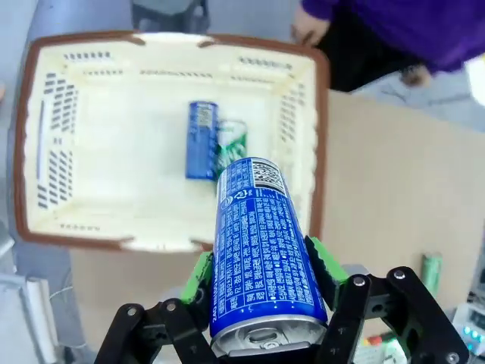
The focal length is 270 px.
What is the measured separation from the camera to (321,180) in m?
0.328

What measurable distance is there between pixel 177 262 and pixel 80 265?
0.658 ft

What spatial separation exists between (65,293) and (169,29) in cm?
153.0

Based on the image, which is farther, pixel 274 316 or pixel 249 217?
pixel 249 217

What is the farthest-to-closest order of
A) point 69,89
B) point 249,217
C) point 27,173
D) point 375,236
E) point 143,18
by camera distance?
point 143,18 → point 375,236 → point 69,89 → point 27,173 → point 249,217

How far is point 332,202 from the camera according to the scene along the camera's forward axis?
0.549m

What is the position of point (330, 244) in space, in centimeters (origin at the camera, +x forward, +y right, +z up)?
(55.7, 18.8, -12.4)

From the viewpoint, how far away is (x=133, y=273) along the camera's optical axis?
486mm

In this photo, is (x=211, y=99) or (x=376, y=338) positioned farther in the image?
(x=376, y=338)

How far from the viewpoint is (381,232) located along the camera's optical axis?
0.582m

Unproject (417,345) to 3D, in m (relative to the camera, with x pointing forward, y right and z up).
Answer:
(0.064, 0.056, -0.051)

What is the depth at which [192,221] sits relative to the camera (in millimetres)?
445

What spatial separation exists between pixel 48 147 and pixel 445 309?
1.128m

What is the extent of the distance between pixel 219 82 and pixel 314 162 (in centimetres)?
24.1

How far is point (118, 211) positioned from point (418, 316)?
0.483 metres

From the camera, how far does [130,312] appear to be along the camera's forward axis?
94mm

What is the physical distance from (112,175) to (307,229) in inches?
13.83

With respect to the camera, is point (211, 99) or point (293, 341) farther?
point (211, 99)

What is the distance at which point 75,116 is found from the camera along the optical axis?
413 millimetres

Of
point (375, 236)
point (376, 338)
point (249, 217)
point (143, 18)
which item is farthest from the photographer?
point (143, 18)

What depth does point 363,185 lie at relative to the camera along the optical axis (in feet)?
1.837

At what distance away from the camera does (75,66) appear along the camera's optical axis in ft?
1.121

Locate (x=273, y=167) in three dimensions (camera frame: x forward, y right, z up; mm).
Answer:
(186, 21, 13)
